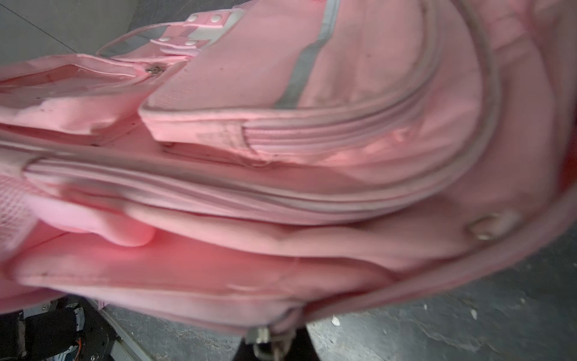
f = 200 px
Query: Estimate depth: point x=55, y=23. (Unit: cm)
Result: 47.6
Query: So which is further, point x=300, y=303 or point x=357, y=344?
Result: point x=357, y=344
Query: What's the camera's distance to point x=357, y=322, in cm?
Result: 19.4
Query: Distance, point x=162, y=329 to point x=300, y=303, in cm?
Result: 31.2
